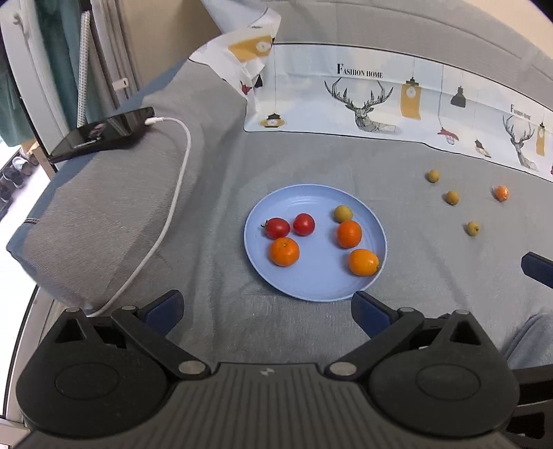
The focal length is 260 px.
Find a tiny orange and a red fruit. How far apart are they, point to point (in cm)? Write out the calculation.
Tiny orange: at (285, 250), depth ≈ 32.2 cm
Red fruit: at (304, 223), depth ≈ 35.5 cm
Difference in the image plane ≈ 4.4 cm
Depth difference = 35.5 - 32.2 = 3.3 cm
Total distance = √(difference in the image plane² + depth difference²) = √(4.4² + 3.3²) = 5.5 cm
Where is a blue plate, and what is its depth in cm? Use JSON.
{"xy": [321, 276], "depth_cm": 32.4}
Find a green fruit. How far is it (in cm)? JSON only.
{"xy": [342, 212], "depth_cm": 37.1}
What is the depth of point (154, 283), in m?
0.22
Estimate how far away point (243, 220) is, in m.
0.39
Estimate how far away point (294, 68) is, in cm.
57.2
